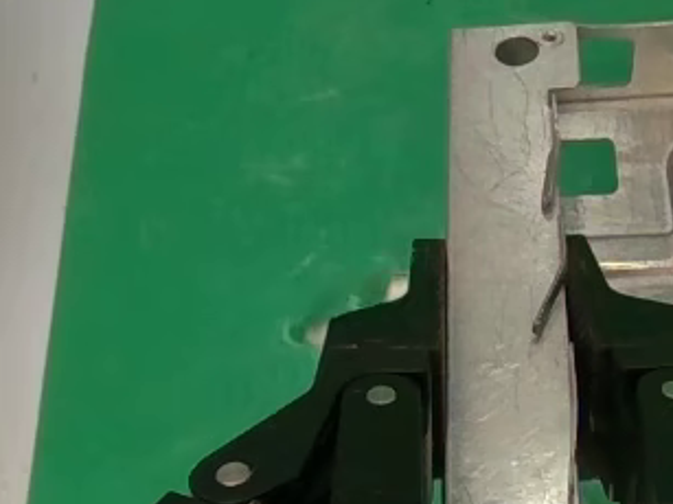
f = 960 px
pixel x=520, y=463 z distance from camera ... 0.135 metres.
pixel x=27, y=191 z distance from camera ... 0.460 metres.
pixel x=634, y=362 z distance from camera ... 0.123 metres.
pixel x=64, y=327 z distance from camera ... 0.269 metres.
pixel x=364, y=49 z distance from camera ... 0.257 metres.
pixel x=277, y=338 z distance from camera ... 0.238 metres.
